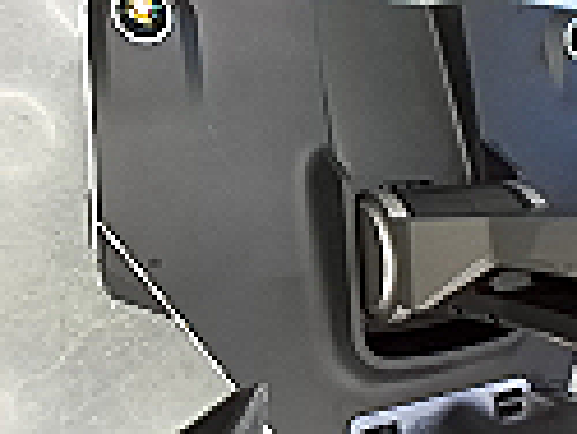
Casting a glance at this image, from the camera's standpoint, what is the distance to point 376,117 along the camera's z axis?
48.7cm

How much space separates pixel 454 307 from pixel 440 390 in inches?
6.72

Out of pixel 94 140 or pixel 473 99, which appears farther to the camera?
pixel 473 99

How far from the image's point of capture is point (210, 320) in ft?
1.28

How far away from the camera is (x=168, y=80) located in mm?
411

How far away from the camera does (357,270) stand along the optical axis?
380mm

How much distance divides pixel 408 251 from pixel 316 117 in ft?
0.60

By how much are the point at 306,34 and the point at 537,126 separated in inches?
12.25

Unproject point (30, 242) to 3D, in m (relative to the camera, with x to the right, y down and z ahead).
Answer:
(-0.391, 0.039, 0.673)

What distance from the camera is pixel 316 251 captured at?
40.7cm

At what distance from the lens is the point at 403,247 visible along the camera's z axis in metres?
0.33

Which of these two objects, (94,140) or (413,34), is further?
(413,34)

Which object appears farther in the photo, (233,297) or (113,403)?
(113,403)

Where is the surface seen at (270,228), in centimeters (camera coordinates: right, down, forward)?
(-1.7, 1.1, 40.9)

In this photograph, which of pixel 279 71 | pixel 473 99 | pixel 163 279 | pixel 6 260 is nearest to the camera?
pixel 163 279

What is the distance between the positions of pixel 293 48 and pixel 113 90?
0.18m

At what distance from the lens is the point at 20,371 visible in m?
0.67

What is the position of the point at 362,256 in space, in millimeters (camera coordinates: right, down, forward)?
(67, 36, 375)

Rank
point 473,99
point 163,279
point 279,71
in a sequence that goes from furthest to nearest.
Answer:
point 473,99 > point 279,71 > point 163,279

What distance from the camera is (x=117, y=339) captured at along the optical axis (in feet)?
2.25

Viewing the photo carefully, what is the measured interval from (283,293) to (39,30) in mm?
567

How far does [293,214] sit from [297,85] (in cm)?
13.7

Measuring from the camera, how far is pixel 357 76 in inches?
19.45
